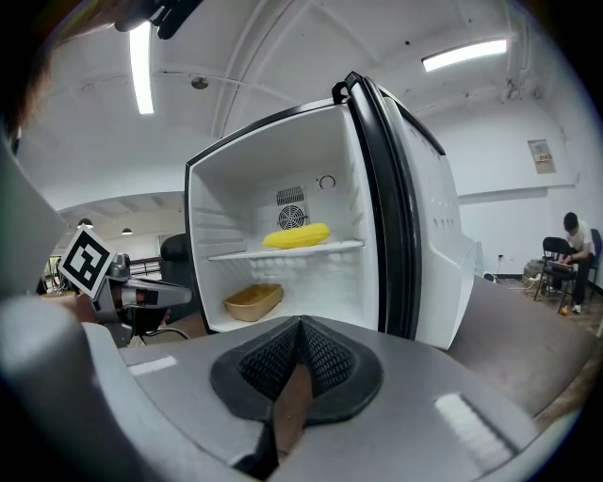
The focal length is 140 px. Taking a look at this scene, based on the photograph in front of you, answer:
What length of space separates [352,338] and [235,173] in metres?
0.450

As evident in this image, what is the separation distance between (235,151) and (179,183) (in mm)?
3027

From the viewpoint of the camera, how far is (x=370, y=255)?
20.0cm

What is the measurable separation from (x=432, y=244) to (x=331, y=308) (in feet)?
0.948

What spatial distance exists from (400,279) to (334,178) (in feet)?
1.151

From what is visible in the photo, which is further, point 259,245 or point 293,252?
point 259,245

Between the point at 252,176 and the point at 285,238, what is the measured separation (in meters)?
0.244

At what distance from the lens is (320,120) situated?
22.1 cm

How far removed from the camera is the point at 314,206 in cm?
42.8

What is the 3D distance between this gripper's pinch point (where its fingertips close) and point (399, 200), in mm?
164

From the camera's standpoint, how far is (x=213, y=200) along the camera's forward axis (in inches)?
14.15

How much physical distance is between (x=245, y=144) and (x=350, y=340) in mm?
365

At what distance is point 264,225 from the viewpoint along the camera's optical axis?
1.561 ft

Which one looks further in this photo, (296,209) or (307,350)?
(296,209)

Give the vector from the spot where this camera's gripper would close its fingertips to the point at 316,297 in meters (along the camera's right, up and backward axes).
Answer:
(0.051, -0.120, -0.324)

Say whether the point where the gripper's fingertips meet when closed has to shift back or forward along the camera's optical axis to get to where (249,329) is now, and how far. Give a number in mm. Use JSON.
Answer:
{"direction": "back", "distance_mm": 26}

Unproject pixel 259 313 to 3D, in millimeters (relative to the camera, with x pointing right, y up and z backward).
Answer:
(-108, -180, -332)

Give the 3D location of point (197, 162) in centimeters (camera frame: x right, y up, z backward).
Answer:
(-26.7, 20.4, -28.6)

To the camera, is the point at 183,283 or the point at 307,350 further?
the point at 183,283

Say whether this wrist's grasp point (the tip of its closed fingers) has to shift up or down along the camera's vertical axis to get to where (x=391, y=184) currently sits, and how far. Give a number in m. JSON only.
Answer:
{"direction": "up", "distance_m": 0.123}

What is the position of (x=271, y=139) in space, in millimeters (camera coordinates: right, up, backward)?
(-65, 220, -264)

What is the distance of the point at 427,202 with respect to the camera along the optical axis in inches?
5.58

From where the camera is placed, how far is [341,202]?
40.4 centimetres

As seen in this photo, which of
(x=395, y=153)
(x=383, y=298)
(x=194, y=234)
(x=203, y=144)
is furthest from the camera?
(x=203, y=144)

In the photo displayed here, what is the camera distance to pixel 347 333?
76 millimetres

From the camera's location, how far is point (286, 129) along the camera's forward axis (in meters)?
0.239

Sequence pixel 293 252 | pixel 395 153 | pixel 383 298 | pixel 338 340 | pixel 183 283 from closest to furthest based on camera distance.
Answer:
1. pixel 338 340
2. pixel 395 153
3. pixel 383 298
4. pixel 293 252
5. pixel 183 283
